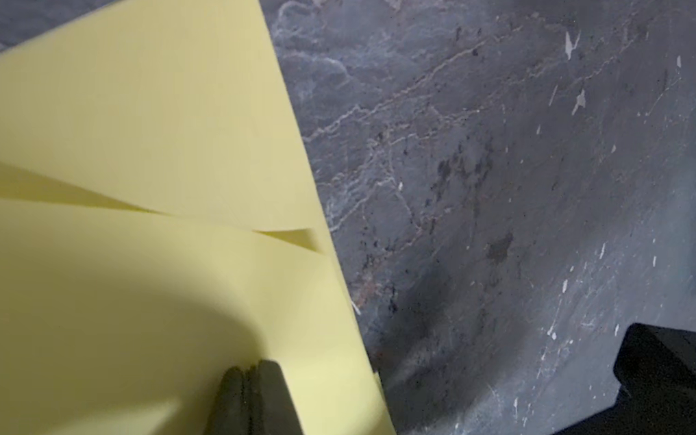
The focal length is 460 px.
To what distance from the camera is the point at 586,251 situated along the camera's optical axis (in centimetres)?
22.9

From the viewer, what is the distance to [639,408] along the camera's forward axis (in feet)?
0.449

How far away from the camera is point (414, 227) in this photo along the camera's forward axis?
0.133m

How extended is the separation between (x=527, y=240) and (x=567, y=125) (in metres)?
0.042

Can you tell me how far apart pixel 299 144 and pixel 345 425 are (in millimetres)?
71

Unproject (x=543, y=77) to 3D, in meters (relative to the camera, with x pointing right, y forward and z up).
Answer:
(0.063, 0.164, 0.045)

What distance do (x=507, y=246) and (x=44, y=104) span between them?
152mm

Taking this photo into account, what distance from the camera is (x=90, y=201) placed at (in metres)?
0.065

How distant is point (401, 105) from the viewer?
11.6 centimetres

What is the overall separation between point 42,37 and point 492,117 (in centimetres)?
12.5

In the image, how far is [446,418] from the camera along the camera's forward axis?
0.566 ft

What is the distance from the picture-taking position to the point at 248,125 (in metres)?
0.083

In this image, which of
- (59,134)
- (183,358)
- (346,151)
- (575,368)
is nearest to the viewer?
(59,134)

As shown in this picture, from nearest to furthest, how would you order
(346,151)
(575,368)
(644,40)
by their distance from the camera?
1. (346,151)
2. (644,40)
3. (575,368)

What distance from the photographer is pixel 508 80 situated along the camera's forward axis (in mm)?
149

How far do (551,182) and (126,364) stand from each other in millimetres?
160

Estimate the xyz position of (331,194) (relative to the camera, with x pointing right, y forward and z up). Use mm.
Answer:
(-4, 106, 5)

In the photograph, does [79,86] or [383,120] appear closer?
[79,86]

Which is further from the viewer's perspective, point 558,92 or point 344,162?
point 558,92

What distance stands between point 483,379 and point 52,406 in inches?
5.85

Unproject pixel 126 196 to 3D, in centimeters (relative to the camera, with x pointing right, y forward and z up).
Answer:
(-3.6, 6.9, 0.3)

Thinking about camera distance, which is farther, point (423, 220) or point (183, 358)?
point (423, 220)

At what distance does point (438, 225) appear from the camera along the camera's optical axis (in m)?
0.141
